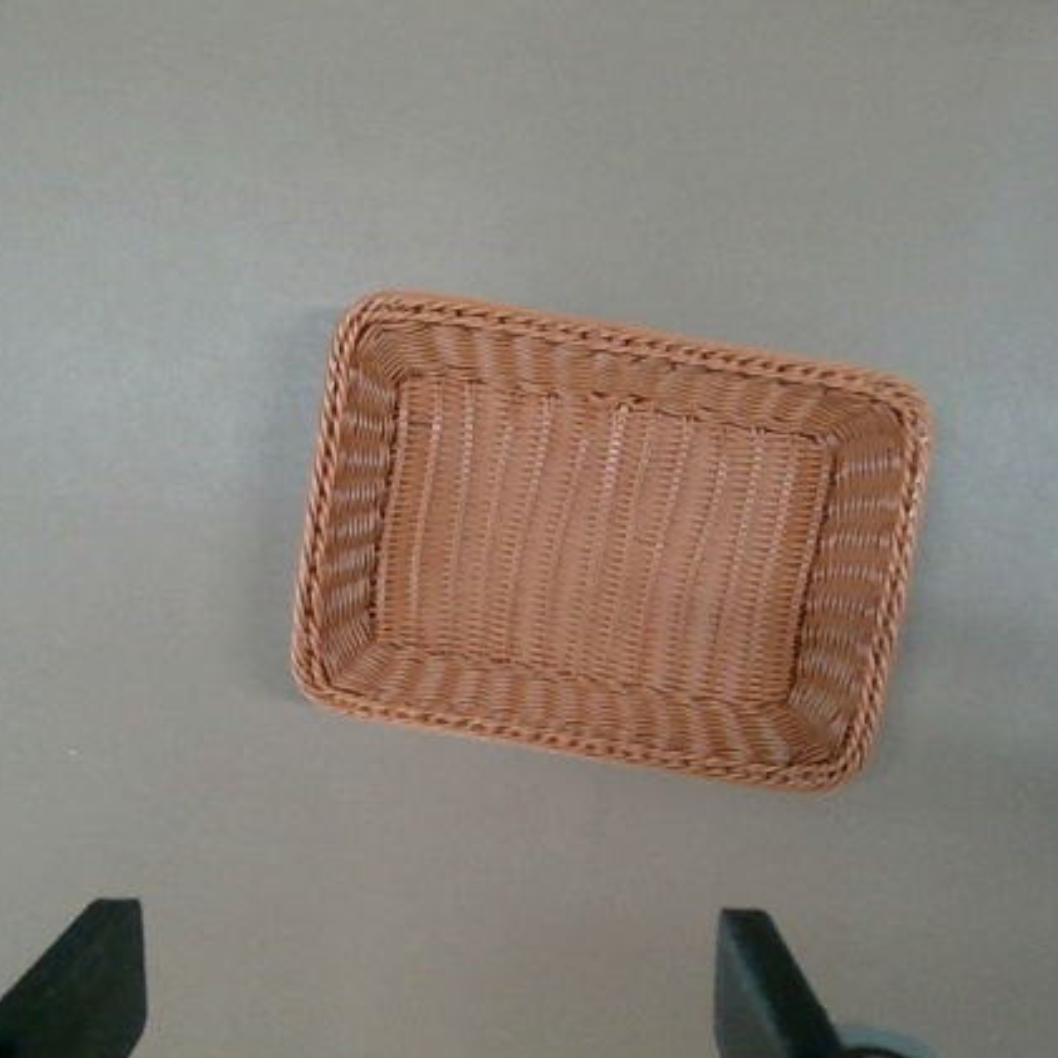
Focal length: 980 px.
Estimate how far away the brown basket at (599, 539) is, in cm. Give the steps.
Actual size ≈ 34.3 cm
Edge pixels: (312, 490), (903, 592)
Size in pixels = sqrt((903 - 312)^2 + (592 - 490)^2) = 600 px
Distance = focal length * actual size / size in pixels = 980 * 34.3 / 600 = 56.0 cm
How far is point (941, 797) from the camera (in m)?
0.63
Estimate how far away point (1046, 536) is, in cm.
61.3
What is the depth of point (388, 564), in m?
0.62
